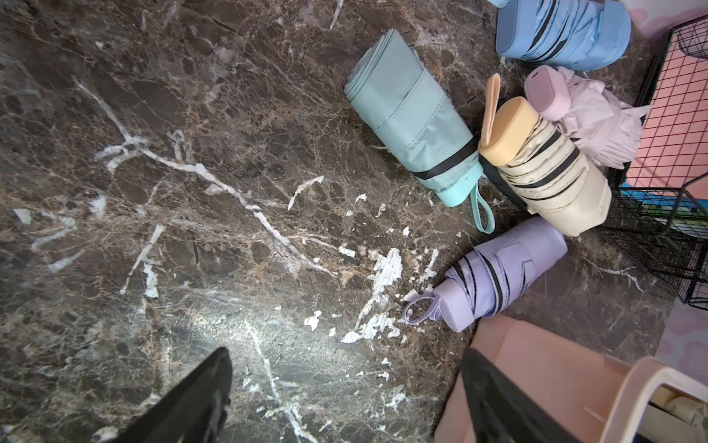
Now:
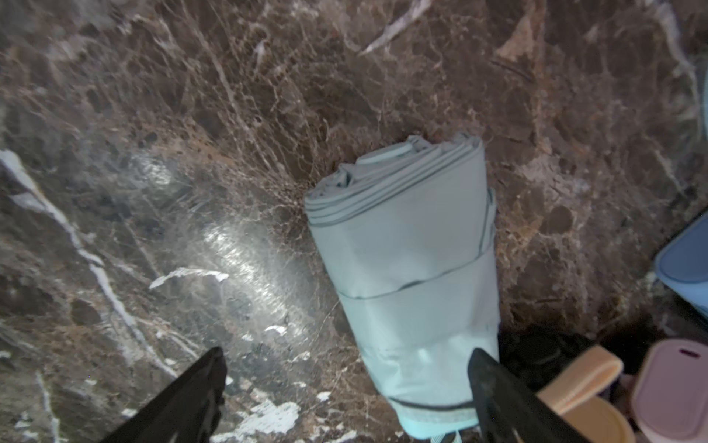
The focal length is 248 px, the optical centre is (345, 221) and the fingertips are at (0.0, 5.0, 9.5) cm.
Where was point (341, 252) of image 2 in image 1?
[370, 99]
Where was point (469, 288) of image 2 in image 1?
[428, 86]
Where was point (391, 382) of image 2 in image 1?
[427, 154]
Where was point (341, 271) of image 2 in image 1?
[376, 110]
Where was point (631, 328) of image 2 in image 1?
[515, 92]
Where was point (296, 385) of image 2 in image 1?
[388, 232]
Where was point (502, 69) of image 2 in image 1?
[383, 7]
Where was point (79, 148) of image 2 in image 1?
[230, 142]
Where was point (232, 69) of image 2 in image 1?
[283, 65]
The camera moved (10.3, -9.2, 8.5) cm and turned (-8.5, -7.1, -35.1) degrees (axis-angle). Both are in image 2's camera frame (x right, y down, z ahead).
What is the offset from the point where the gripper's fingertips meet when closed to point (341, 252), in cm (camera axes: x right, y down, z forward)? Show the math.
Same point in image 1: (370, 99)
Lens distortion: small, but non-square pixels can throw off triangulation
Depth ≈ 9.1 cm
Right of the camera = (x - centre x) · depth / focal length = (341 - 345) · 9.1 / 248 = -0.1 cm
Down from the camera = (y - centre y) · depth / focal length = (252 - 221) · 9.1 / 248 = 1.1 cm
Offset = (right, down, depth) - fingertips = (-0.1, 1.1, 9.1) - (0.0, 5.0, 9.5) = (-0.1, -3.9, -0.4) cm
If I closed now, would that point be between the fingertips? no
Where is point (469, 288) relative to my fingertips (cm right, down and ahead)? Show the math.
Same point in image 1: (428, 86)
Lens distortion: small, but non-square pixels can throw off triangulation
Depth ≈ 9.7 cm
Right of the camera = (x - centre x) · depth / focal length = (469 - 345) · 9.7 / 248 = 4.8 cm
Down from the camera = (y - centre y) · depth / focal length = (288 - 221) · 9.7 / 248 = 2.6 cm
Offset = (right, down, depth) - fingertips = (4.8, 2.6, 9.7) - (0.0, 5.0, 9.5) = (4.8, -2.4, 0.2) cm
If I closed now, would that point be between the fingertips? no
